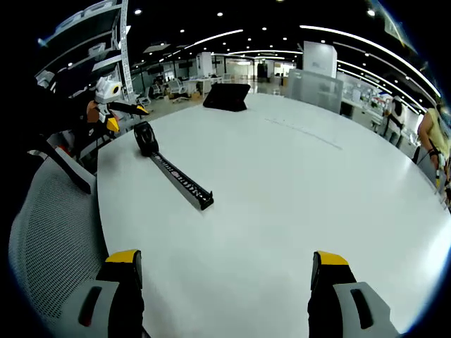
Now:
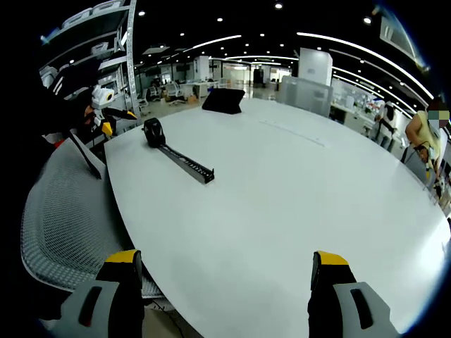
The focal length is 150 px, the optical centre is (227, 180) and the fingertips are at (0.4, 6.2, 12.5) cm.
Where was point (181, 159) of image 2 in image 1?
[173, 174]
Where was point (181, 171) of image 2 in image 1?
[173, 188]
